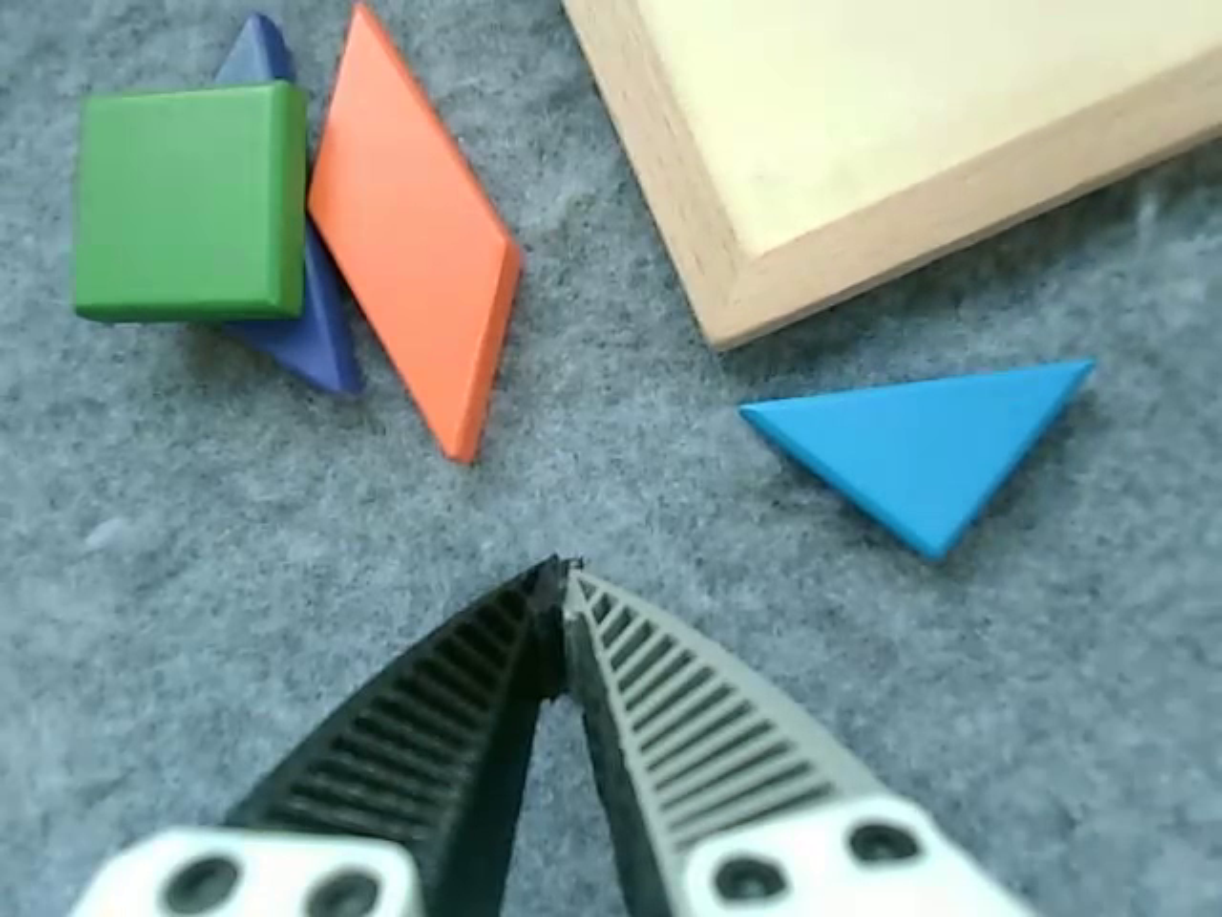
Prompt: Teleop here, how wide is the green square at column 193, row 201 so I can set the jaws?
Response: 35 mm

